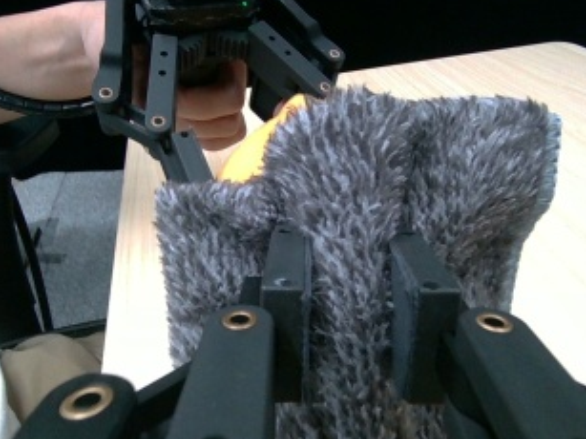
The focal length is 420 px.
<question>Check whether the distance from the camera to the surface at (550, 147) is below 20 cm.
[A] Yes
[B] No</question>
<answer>A</answer>
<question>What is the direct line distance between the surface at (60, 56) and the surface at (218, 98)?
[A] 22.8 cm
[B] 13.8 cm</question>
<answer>B</answer>
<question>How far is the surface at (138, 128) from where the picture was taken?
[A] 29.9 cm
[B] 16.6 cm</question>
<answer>B</answer>
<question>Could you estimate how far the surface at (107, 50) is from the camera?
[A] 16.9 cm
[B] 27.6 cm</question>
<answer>A</answer>
